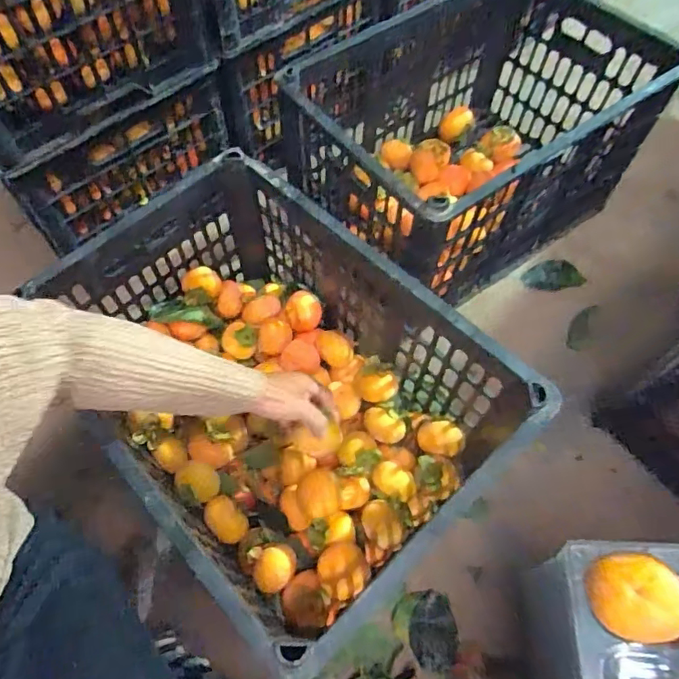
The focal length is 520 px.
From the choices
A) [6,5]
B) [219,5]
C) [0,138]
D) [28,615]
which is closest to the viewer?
[28,615]

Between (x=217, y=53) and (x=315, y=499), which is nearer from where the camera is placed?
(x=315, y=499)

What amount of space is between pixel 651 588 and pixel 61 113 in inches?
31.22

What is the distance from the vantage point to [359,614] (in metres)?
0.415

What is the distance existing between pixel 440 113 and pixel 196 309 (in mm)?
672

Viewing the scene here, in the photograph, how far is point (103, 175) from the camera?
2.497 feet

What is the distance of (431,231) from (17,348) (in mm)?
544

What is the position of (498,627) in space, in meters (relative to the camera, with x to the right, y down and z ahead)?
(0.194, 0.356, 0.677)

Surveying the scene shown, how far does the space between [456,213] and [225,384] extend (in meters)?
0.338

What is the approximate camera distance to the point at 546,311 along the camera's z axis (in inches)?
35.17

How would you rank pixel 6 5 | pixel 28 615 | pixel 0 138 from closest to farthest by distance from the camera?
pixel 28 615 → pixel 6 5 → pixel 0 138

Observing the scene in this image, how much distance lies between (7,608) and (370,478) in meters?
0.401

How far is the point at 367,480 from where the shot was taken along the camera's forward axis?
0.652 m

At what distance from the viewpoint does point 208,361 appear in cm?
50.0

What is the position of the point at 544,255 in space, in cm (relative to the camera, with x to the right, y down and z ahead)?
(34.8, -14.6, 93.6)

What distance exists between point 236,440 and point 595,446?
504mm

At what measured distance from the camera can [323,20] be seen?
0.879 metres

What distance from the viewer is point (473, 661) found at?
657mm

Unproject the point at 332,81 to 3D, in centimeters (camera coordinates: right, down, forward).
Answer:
(-1.7, -47.7, 96.2)

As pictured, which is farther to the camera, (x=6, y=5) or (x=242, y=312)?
(x=242, y=312)

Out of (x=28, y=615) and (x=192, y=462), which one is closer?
(x=28, y=615)

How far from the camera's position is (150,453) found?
0.650 metres

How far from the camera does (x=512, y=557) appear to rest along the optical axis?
0.716m
